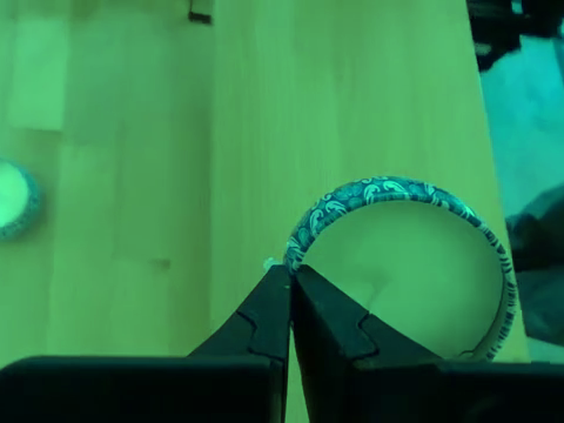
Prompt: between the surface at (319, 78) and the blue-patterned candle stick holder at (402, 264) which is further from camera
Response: The surface at (319, 78).

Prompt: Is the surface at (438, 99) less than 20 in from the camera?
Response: Yes.

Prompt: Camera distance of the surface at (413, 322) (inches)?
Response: 4.5 in.

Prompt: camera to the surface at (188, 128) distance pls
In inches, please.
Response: 14.2 in.

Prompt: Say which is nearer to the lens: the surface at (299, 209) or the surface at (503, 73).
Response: The surface at (299, 209).

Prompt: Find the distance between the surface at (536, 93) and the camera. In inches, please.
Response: 71.6 in.

